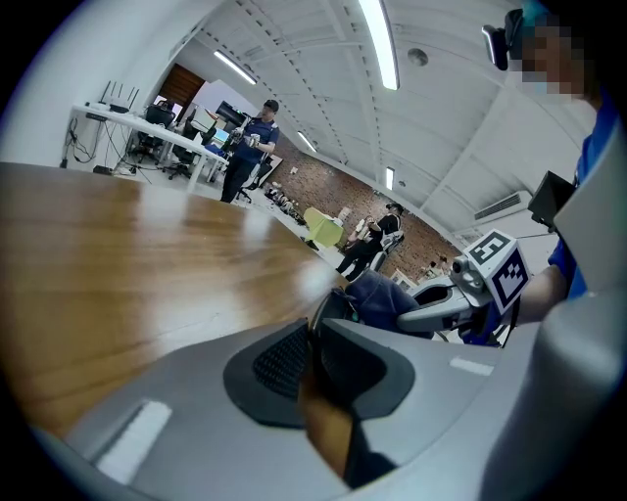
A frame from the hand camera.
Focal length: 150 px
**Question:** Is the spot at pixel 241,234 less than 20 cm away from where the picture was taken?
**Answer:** no

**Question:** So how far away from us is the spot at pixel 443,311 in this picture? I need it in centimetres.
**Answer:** 13.7 cm

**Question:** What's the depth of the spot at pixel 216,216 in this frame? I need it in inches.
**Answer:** 9.6 in

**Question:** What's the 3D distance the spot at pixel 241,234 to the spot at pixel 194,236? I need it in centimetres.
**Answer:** 9.3 cm

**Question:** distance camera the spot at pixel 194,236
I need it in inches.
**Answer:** 6.5 in

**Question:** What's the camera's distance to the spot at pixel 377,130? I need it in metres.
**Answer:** 2.426 m

